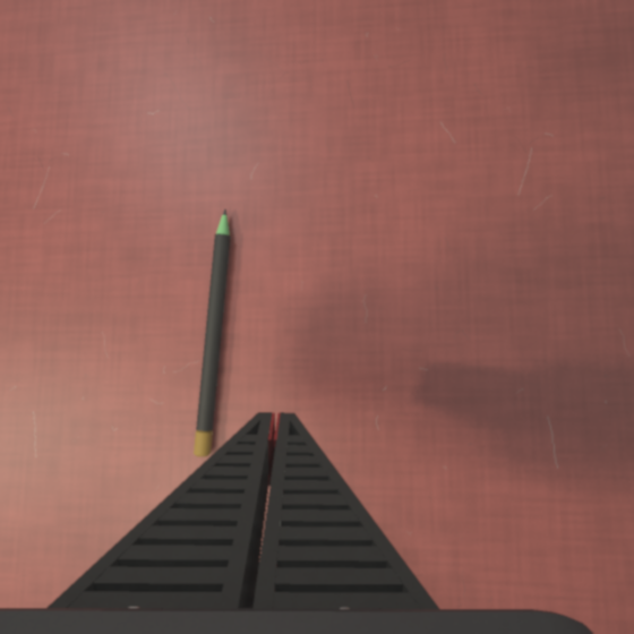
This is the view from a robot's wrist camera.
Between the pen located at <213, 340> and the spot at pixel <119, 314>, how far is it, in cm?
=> Straight line: 5.7 cm.
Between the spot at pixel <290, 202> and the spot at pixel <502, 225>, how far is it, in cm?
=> Straight line: 11.0 cm.
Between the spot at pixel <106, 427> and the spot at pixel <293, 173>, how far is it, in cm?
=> Straight line: 16.5 cm.
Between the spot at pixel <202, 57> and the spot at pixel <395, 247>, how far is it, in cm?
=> Straight line: 15.4 cm.
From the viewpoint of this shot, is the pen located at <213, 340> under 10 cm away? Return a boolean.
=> False
